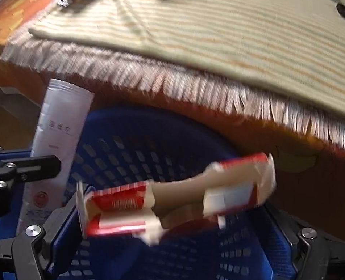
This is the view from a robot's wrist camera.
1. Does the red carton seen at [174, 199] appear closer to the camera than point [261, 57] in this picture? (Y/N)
Y
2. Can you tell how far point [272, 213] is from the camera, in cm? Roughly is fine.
9 centimeters
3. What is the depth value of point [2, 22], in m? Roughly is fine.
0.30 meters
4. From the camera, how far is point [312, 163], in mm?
127 millimeters
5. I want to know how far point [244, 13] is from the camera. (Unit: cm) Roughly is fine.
17 centimeters
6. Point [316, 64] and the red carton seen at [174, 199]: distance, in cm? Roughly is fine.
14 centimeters
